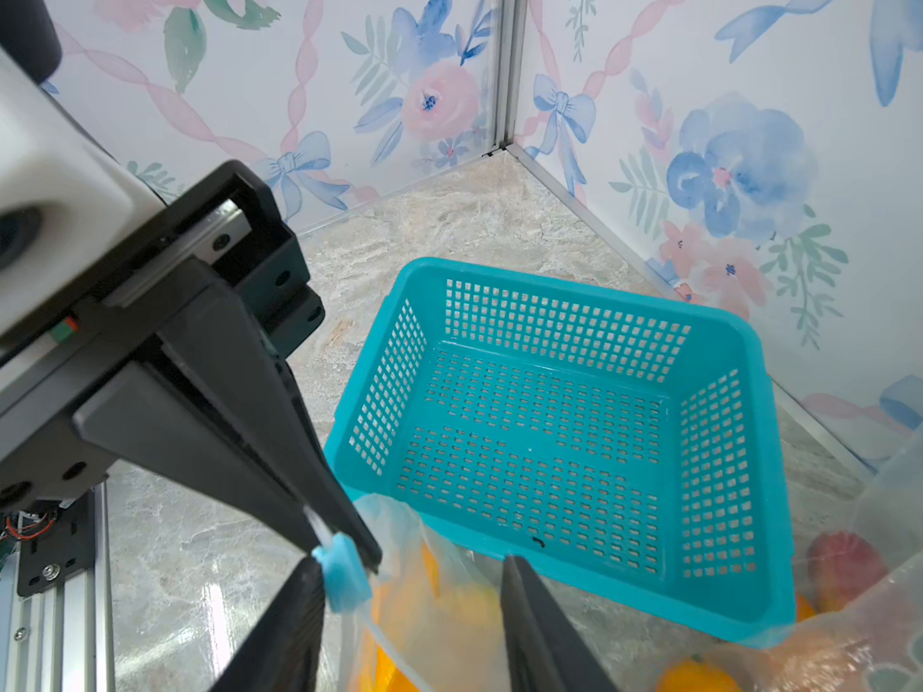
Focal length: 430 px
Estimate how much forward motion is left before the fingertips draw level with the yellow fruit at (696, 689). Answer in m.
Around 0.098 metres to go.
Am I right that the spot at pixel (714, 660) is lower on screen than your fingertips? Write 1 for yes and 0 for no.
1.
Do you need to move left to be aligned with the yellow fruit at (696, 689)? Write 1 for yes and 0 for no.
0
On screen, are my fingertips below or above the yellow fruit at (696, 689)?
In the picture, the fingertips are above the yellow fruit at (696, 689).
